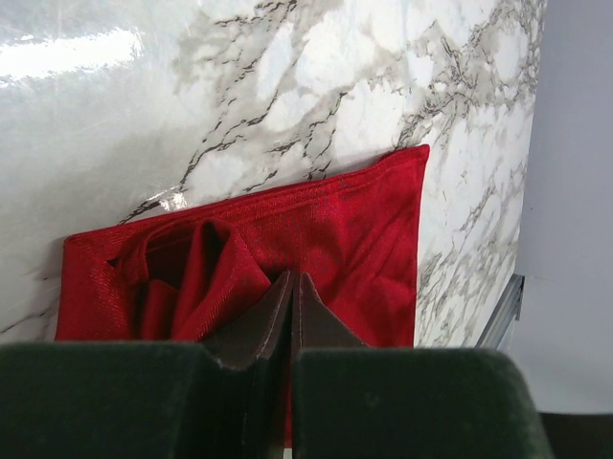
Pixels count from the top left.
Question: Which is at a greater distance from the camera, pixel (452,99) or pixel (363,371)?
Answer: pixel (452,99)

Question: In this image, is pixel (136,218) over 76 mm away from the camera?
Answer: yes

Question: farther from camera: pixel (362,129) than pixel (566,26)?
Answer: no

Question: What is the distance between the camera and pixel (256,251)?
Answer: 134 mm

Question: Distance of pixel (469,285) from the lens?
Answer: 388 mm

Question: Between pixel (566,26) and pixel (136,218), what's the distance?
Answer: 528 mm

Question: How long would a straight line from pixel (469,285) to pixel (452,99) be?
Answer: 209 mm

